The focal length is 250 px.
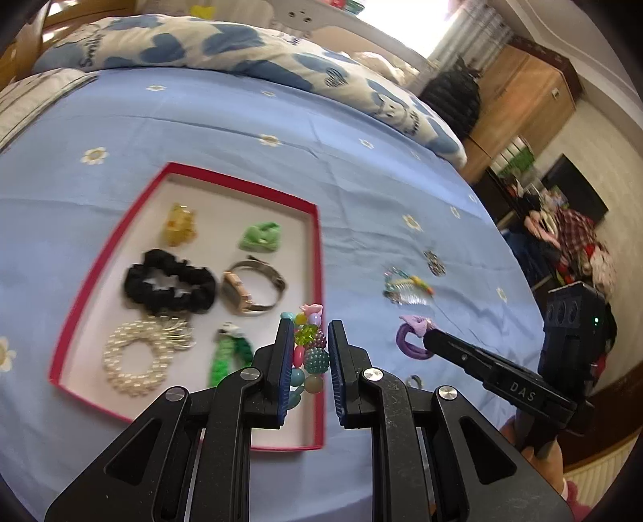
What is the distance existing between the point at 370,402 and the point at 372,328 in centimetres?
21.4

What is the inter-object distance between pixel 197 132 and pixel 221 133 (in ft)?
0.145

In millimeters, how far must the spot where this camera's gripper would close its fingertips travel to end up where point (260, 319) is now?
106

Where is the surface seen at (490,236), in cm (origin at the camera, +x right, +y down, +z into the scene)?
(64.6, -10.2, 71.3)

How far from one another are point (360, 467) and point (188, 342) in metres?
0.188

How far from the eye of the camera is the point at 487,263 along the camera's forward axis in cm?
56.6

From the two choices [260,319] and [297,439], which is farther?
[260,319]

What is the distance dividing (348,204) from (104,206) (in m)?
0.363

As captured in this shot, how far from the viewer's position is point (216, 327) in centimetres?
20.1

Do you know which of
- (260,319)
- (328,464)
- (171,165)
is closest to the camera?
(328,464)

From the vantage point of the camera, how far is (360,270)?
0.329 meters

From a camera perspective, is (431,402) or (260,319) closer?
(431,402)

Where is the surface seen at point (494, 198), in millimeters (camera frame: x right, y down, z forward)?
(1570, -562, 1640)

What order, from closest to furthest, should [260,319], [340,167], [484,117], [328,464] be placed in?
[328,464] < [260,319] < [340,167] < [484,117]

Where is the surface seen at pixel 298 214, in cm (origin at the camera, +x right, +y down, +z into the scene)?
(-1.6, -6.8, 33.4)

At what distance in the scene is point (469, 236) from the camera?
24.12 inches

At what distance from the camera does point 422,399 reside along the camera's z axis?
69 mm

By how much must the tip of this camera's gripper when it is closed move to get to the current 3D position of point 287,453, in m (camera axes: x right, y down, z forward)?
(-0.018, 0.116, 0.025)

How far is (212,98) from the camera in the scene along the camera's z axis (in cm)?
45.4

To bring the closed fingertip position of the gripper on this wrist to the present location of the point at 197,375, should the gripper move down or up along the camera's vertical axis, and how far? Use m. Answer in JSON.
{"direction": "down", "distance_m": 0.053}

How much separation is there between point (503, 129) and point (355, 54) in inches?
55.13

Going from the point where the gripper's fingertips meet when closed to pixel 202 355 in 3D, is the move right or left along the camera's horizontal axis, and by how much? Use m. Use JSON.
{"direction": "left", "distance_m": 0.088}

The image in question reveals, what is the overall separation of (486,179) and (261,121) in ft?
6.964

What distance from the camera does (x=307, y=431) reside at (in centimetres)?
17.0

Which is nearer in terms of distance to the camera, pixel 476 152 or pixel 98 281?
pixel 98 281

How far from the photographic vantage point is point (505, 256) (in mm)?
673

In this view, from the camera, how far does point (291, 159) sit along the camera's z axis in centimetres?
41.8
